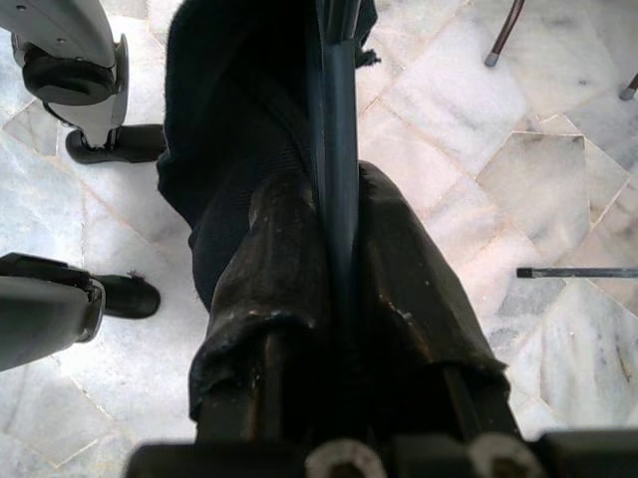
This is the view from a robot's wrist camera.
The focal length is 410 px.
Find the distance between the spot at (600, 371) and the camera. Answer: 36.2 inches
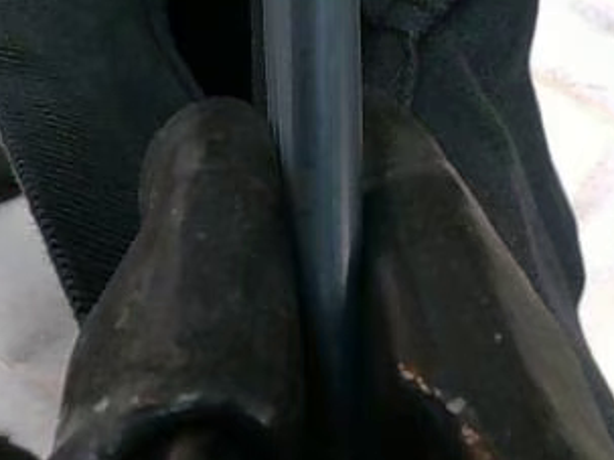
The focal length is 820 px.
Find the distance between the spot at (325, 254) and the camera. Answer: 2.7 inches
